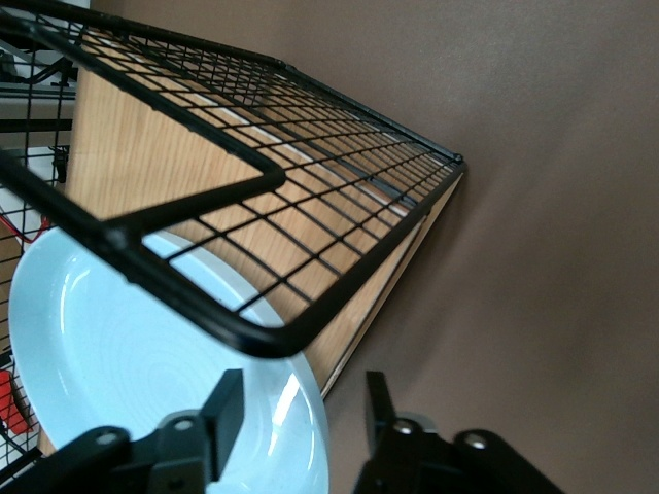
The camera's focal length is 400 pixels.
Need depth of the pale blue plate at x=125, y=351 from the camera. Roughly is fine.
That's 20 cm.
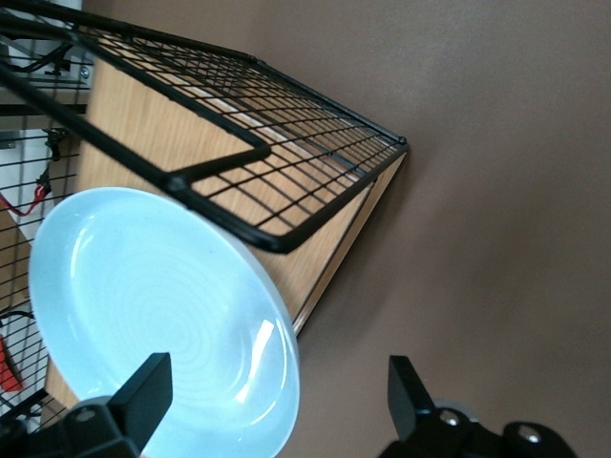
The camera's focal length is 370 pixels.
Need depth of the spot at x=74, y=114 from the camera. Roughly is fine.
That's 9 cm.
